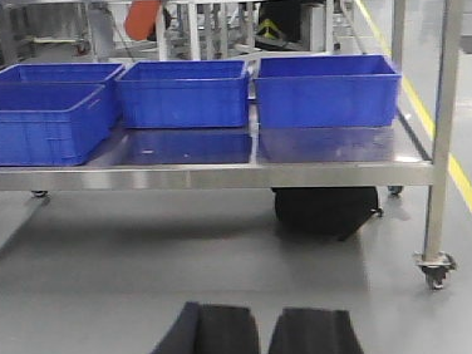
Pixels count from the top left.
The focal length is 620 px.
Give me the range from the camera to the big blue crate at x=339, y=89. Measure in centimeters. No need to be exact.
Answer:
192 centimeters
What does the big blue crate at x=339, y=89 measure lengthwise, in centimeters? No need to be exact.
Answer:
44 centimeters
